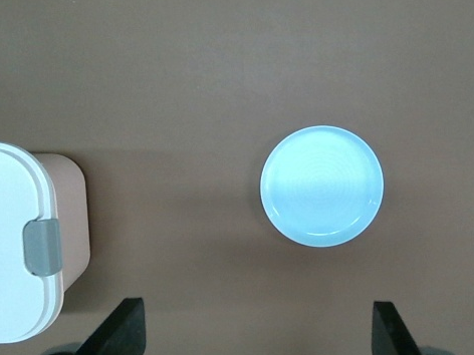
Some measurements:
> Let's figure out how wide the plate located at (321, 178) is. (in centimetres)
18.3
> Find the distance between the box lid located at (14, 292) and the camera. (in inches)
17.8
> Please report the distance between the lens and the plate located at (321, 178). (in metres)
0.590
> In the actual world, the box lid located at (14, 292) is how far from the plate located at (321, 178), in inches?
16.5
